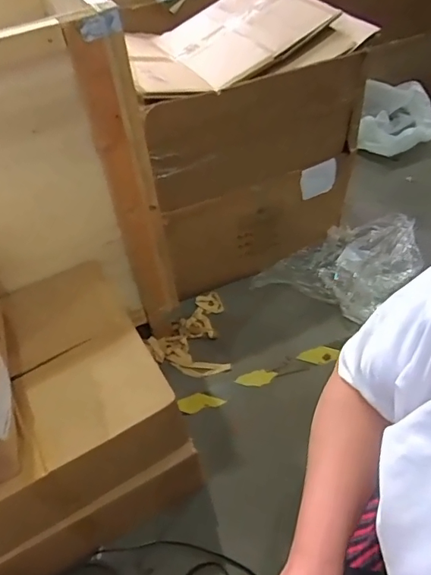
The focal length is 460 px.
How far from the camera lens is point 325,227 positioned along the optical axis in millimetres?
1286

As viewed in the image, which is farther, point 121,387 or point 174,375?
point 174,375

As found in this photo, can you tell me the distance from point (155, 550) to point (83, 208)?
2.106 feet

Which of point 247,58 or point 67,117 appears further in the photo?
point 247,58

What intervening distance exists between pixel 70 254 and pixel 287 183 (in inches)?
22.14

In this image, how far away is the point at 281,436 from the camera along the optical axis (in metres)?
1.012

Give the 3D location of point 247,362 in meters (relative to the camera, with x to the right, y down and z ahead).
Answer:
(0.077, 0.182, 1.112)

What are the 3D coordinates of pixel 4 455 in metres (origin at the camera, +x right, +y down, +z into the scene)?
(-0.278, 0.221, 0.601)

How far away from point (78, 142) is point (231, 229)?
0.497 m

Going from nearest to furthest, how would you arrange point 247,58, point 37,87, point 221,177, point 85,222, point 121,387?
point 37,87 → point 121,387 → point 85,222 → point 247,58 → point 221,177

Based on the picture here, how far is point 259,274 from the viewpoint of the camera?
1.289 metres

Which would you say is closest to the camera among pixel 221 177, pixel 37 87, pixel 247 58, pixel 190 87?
pixel 37 87

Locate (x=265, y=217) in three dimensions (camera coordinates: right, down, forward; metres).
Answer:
(0.127, -0.177, 1.165)

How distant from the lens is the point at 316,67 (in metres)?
0.944

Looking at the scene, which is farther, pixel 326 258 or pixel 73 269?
pixel 326 258

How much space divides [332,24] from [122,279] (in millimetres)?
751

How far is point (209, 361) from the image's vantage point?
111.3cm

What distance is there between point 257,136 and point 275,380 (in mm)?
584

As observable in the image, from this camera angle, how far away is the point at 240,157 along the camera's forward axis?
1161 mm

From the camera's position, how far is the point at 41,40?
23.45 inches

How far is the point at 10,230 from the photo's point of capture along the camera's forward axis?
78.4cm

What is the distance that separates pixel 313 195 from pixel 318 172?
0.065 meters

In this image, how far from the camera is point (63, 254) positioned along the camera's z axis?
867 millimetres
